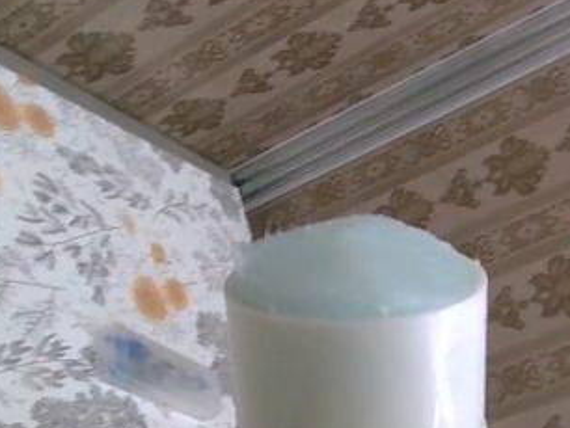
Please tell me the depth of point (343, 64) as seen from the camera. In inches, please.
30.2 in

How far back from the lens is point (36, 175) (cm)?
54.8 cm

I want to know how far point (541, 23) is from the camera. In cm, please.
76.6 cm

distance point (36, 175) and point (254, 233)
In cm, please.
38.6 cm

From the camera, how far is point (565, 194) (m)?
0.736 m

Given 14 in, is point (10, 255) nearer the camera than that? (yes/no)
no

